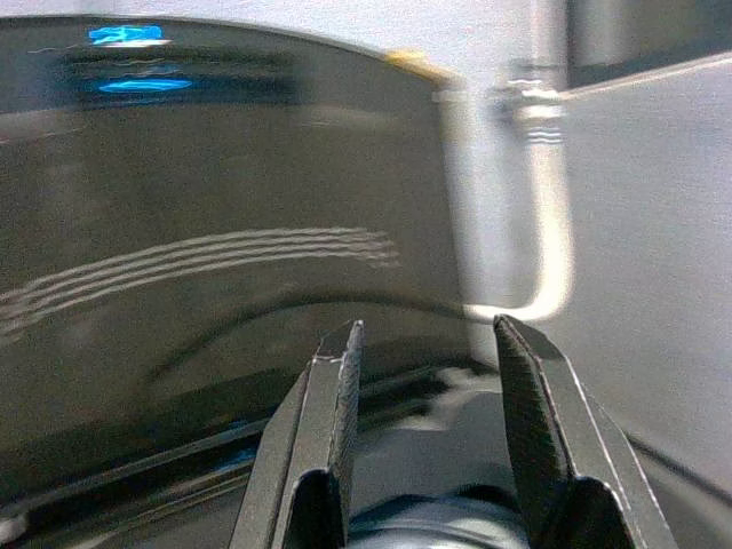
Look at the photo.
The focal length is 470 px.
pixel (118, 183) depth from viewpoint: 11 inches
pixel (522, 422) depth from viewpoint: 3 inches
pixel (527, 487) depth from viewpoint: 3 inches
